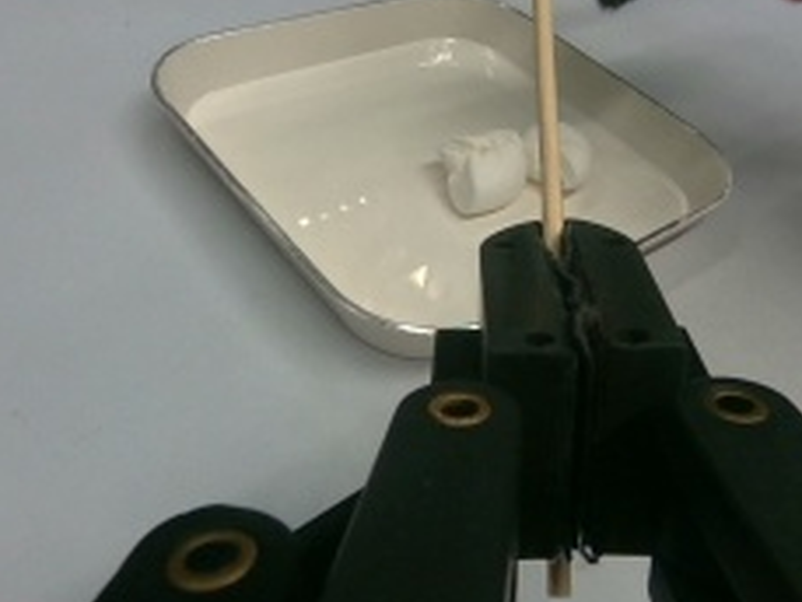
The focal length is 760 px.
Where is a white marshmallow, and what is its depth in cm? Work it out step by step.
Position in the image: (481, 159)
Edges: (480, 136), (493, 209)
Apparent size = √((493 - 480)² + (209 - 136)²) = 74 px
True size ≈ 2.3 cm
Depth = focal length · true size / apparent size = 760 · 2.3 / 74 = 23.6 cm
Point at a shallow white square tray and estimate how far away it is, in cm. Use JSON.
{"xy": [323, 99], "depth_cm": 27.3}
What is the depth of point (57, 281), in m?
0.197
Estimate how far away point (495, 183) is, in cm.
23.6
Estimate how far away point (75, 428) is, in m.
0.168
